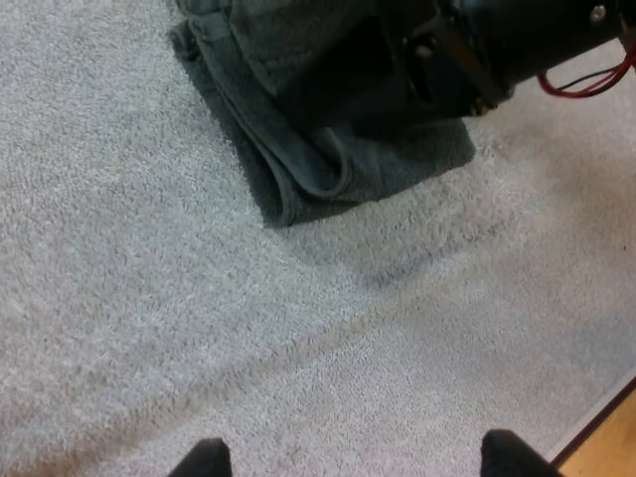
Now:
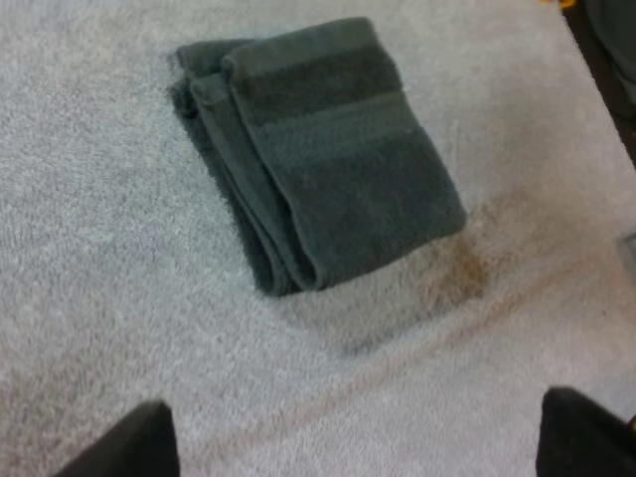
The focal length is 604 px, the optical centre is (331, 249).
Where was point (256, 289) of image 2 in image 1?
[265, 227]
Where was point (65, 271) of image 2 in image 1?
[75, 211]
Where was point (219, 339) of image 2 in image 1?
[230, 275]
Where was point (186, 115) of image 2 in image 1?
[187, 58]
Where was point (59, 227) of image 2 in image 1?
[67, 168]
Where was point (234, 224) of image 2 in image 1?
[239, 164]
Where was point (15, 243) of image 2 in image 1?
[26, 185]
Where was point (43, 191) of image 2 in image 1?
[50, 135]
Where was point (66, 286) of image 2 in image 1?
[77, 225]
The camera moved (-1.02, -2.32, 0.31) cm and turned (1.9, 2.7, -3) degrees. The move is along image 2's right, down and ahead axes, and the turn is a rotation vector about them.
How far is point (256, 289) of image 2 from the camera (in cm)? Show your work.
Match in image 1: (265, 227)
Lens distortion: small
Without the rotation = (265, 227) rotated by (-1.9, -2.7, 3) degrees = (237, 243)
Shift in y = 243 - 289 = -46 px
Pixels from centre = 243 - 249 = -6 px
Depth = (focal length · move down - pixels from centre · move ahead) / shift = (604 · (-2.32) - (-6) · 0.31) / (-46) = (-1401.28 - (-1.86)) / (-46) = -1399.42 / (-46) = 30.4 cm
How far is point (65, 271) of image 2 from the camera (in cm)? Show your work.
Match in image 1: (75, 211)
Lens distortion: small
Without the rotation = (75, 211) rotated by (-1.9, -2.7, 3) degrees = (43, 216)
Shift in y = 216 - 271 = -55 px
Pixels from centre = 216 - 249 = -33 px
Depth = (focal length · move down - pixels from centre · move ahead) / shift = (604 · (-2.32) - (-33) · 0.31) / (-55) = (-1401.28 - (-10.23)) / (-55) = -1391.05 / (-55) = 25.3 cm
